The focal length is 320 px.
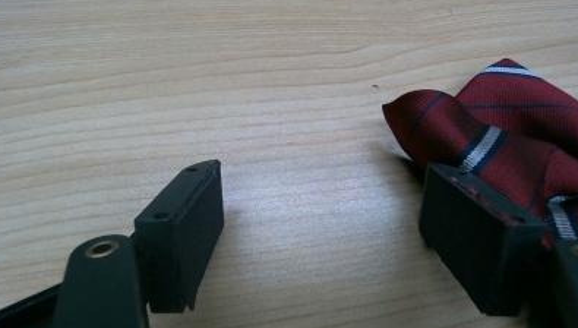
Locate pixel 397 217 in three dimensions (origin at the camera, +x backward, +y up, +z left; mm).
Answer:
(-108, -18, -37)

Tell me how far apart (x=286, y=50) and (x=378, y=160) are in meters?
0.069

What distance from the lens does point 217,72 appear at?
141 millimetres

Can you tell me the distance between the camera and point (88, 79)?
0.456 ft

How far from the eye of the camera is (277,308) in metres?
0.095

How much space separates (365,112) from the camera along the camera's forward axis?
0.131m

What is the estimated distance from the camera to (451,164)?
9.6 centimetres

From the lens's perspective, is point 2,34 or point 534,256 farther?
point 2,34

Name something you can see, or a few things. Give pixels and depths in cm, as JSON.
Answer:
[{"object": "cloth", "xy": [504, 141], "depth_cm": 9.7}]

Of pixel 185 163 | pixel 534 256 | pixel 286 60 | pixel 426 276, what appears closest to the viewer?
pixel 534 256

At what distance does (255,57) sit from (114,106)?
6.3 centimetres

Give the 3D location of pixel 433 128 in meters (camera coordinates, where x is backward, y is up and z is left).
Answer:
(-0.101, 0.011, -0.046)

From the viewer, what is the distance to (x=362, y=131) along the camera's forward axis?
0.414 feet

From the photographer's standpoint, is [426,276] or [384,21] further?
[384,21]

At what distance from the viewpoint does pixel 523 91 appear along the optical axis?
118 mm

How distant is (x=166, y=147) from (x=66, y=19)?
0.098 meters

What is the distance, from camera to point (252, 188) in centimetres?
11.4

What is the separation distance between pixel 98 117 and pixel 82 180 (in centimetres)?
2.9
